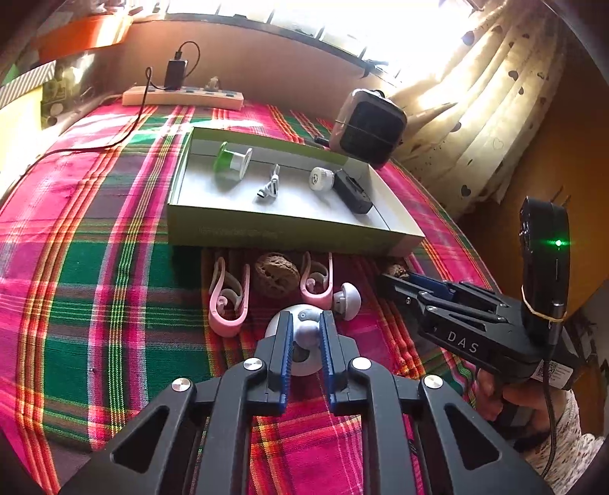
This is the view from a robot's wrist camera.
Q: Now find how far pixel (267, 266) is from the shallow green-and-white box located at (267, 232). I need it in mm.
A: 34 mm
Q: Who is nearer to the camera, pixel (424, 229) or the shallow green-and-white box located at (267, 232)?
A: The shallow green-and-white box located at (267, 232)
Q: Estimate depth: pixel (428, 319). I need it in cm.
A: 12.3 cm
